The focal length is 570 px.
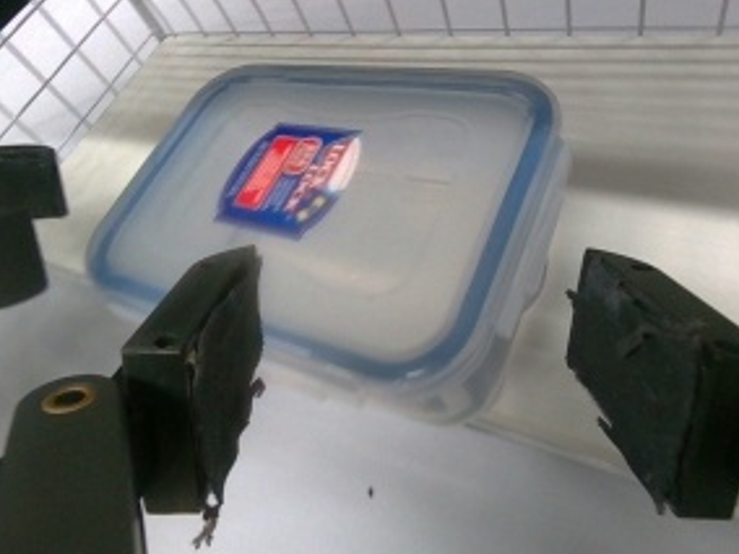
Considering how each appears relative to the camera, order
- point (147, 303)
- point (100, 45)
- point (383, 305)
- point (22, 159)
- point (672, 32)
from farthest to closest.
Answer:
point (100, 45) > point (672, 32) > point (22, 159) > point (147, 303) > point (383, 305)

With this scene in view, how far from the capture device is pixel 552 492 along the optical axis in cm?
15.4

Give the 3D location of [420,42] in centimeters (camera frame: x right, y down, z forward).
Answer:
(2.3, -10.5, 25.2)

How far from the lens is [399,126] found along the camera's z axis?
0.149 metres

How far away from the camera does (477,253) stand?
0.121 m

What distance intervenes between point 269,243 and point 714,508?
0.105m

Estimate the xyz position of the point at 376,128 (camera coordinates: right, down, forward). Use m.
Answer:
(0.002, -0.040, 0.152)

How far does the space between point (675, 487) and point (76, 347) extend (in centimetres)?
23.4

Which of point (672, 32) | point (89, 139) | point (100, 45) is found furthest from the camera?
point (100, 45)

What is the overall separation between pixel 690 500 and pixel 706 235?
0.112 metres

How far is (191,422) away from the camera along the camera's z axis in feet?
0.217

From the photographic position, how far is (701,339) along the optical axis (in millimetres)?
71

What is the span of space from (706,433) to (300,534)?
130 mm

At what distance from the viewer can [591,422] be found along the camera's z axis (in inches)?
5.84

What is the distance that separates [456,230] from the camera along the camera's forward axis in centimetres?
12.6

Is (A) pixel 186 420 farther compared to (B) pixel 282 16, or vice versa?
(B) pixel 282 16

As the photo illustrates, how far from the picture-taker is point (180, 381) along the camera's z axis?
63mm

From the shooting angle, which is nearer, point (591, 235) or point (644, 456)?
point (644, 456)

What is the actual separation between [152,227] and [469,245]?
0.310 feet

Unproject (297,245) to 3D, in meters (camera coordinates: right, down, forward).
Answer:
(-0.018, -0.008, 0.139)

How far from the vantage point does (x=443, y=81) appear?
0.151 meters

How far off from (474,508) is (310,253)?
0.085m
